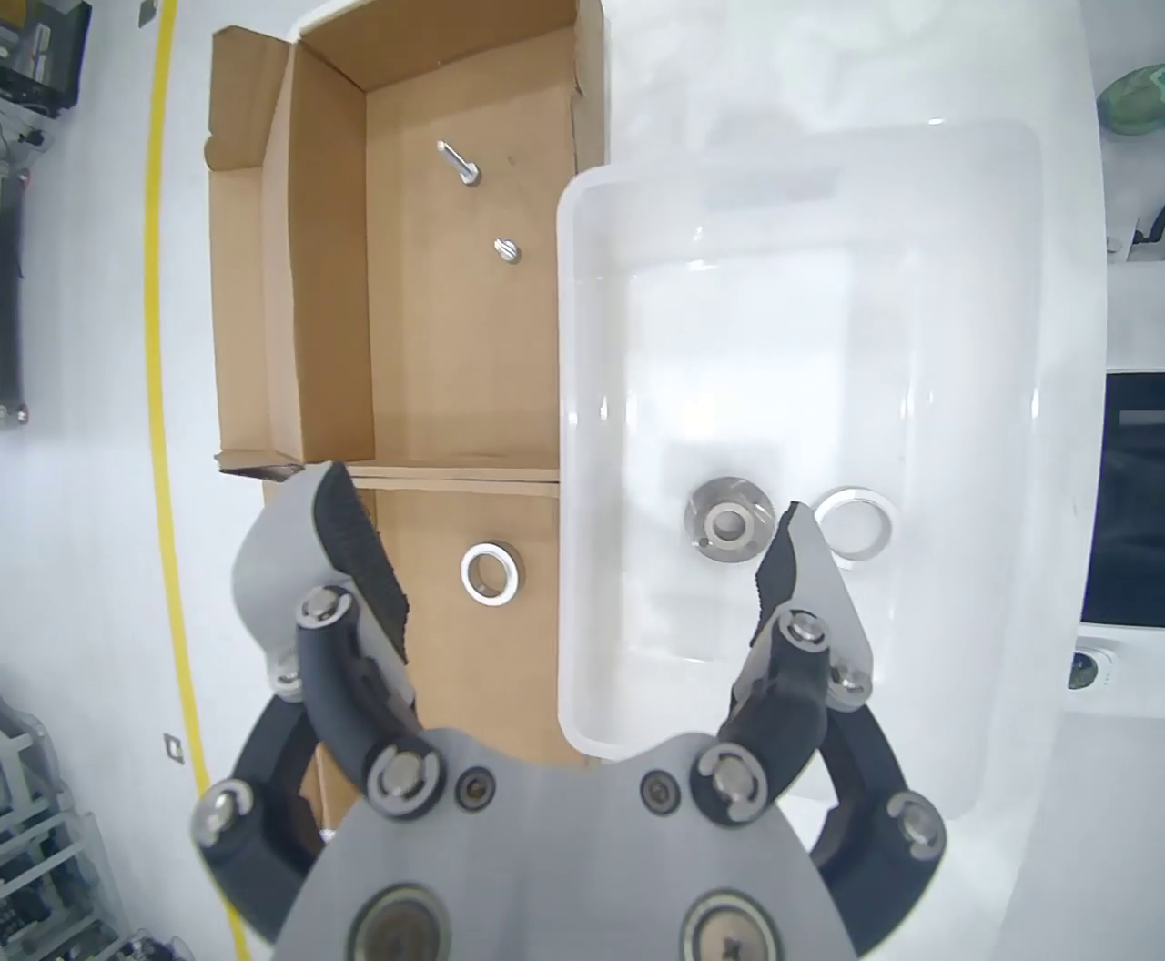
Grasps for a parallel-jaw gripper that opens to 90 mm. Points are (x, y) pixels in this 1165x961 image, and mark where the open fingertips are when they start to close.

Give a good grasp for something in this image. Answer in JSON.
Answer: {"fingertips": [[473, 532], [519, 610]]}

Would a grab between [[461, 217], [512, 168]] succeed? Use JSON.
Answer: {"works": false, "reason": "misses"}

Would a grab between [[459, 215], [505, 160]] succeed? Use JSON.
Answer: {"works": false, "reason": "misses"}

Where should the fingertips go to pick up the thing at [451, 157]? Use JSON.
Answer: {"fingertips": [[448, 183], [482, 149]]}

